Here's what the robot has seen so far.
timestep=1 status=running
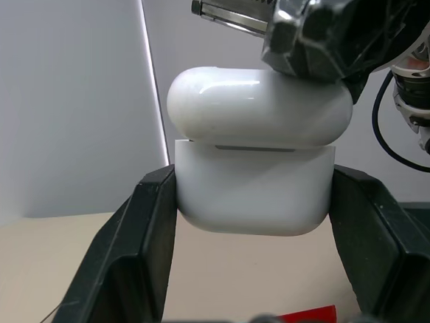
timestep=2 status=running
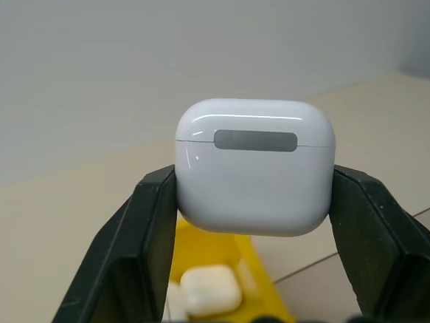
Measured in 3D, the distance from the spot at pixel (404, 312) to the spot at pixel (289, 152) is 4.7 cm.
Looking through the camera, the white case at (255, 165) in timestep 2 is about 8.6 cm away.
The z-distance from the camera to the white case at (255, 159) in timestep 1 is 8.2 cm.
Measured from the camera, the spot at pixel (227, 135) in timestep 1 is 7.5 cm away.
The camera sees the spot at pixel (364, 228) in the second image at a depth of 7.1 cm.
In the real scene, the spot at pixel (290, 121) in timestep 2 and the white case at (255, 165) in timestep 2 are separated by 1.7 cm, point to point.
